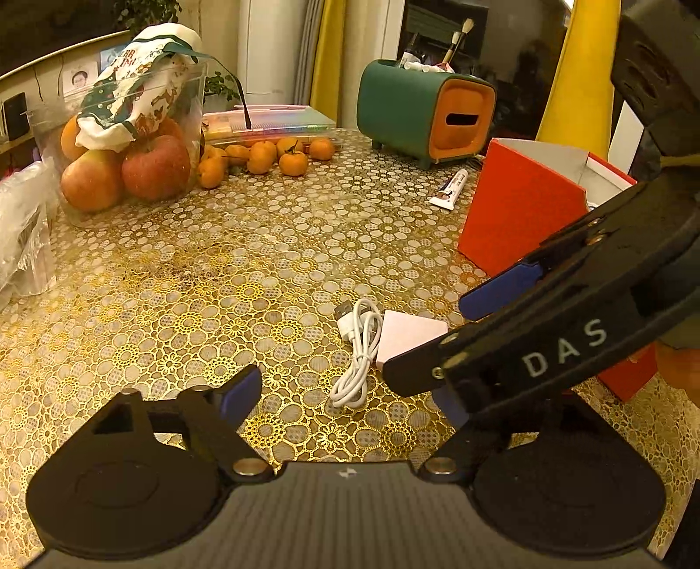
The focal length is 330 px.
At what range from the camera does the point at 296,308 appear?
21.7cm

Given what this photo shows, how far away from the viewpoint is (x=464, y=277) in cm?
26.2

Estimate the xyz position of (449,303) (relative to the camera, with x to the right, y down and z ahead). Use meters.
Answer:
(0.076, 0.009, 0.236)

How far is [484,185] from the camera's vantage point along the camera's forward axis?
0.784 ft

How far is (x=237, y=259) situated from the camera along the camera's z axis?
0.25 m

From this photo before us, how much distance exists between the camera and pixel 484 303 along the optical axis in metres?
0.17

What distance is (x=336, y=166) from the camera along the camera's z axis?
0.42 meters

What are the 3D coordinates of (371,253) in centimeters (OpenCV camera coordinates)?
(2.1, -3.2, 27.4)

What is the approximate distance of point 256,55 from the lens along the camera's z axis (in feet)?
3.95

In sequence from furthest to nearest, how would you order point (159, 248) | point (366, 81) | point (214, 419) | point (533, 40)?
point (533, 40) → point (366, 81) → point (159, 248) → point (214, 419)

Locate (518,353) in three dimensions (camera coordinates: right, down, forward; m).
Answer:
(0.039, 0.014, 0.066)

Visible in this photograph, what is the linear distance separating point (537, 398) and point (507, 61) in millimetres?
2542

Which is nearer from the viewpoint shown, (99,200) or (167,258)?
(167,258)

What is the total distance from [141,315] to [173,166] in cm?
18.0

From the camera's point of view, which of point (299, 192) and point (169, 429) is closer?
point (169, 429)

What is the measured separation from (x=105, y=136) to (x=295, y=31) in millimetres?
1395

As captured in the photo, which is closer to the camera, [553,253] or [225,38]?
[553,253]

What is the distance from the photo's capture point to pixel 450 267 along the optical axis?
10.63 inches

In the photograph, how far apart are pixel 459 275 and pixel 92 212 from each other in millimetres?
393

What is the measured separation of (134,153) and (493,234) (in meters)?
0.36

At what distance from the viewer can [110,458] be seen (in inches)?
1.98

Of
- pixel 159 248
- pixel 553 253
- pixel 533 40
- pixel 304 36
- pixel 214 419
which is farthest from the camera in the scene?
pixel 533 40

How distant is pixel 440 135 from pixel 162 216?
36.1cm
